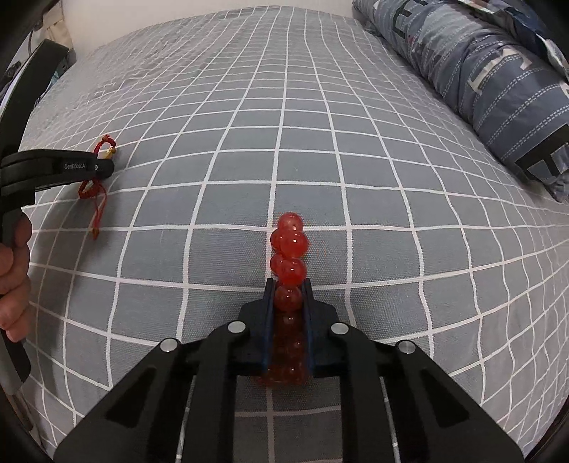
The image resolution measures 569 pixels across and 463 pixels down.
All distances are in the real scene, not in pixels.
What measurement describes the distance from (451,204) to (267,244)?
0.158 m

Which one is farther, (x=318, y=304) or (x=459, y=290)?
(x=459, y=290)

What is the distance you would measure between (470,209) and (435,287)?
9.6 centimetres

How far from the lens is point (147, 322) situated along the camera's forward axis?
98mm

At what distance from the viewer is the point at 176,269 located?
115mm

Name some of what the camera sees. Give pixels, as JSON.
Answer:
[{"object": "red bead bracelet", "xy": [289, 246]}]

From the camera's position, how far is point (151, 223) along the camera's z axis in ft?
0.420

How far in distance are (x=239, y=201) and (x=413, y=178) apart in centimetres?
14.5

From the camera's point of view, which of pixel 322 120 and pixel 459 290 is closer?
pixel 459 290

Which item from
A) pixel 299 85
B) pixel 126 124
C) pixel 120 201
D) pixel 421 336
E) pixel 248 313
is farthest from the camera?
pixel 299 85

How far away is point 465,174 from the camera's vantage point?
0.179 meters

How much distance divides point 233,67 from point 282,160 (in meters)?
0.287

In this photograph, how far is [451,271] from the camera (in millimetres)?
122

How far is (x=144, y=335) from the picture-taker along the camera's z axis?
9.4cm

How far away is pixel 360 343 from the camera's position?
0.064 metres

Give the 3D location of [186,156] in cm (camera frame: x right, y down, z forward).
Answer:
(-8.8, -6.4, 16.3)

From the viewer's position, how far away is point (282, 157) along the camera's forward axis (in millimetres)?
166

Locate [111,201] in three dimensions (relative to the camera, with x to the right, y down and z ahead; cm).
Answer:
(-14.7, -2.5, 13.4)
